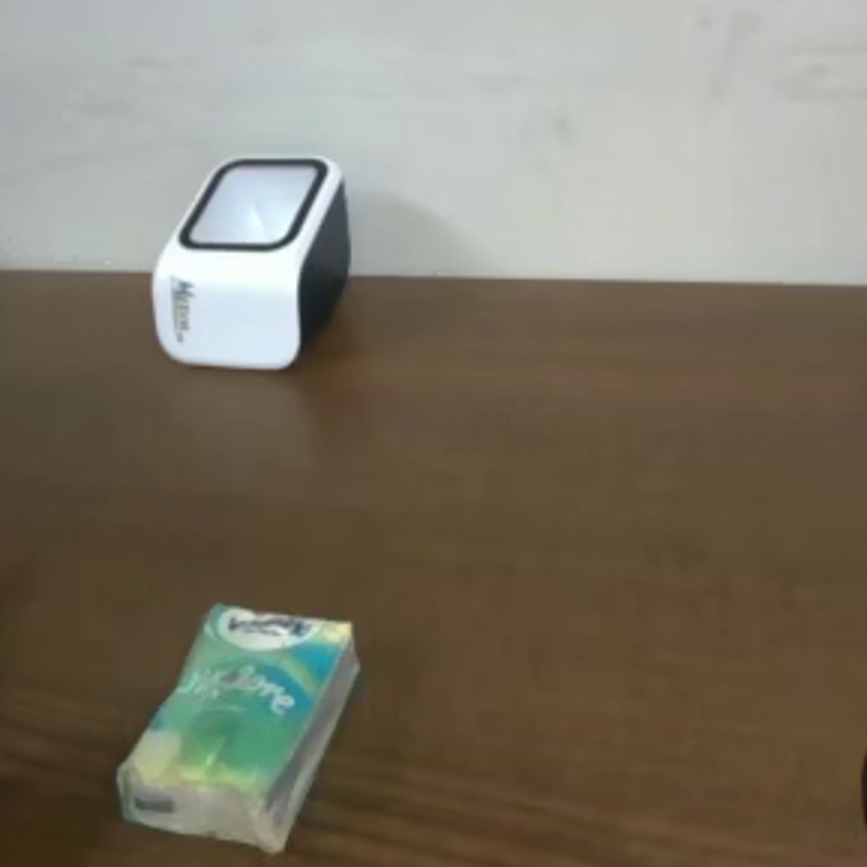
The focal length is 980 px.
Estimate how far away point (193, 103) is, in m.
0.644
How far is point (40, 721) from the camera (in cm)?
33.5
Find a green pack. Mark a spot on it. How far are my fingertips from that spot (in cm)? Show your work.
Where the fingertips would meet: pixel (388, 735), depth ~ 9.5 cm
Green pack: pixel (214, 772), depth ~ 27.6 cm
Ahead = object depth - fingertip depth = 27.6 - 9.5 = 18.1 cm
Right of the fingertips ~ -5.0 cm
Down from the fingertips ~ 7.7 cm
Straight-line distance = sqrt(ahead**2 + right**2 + down**2) = sqrt(18.1**2 + (-5.0)**2 + 7.7**2) = 20.3 cm
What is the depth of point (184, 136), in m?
0.657
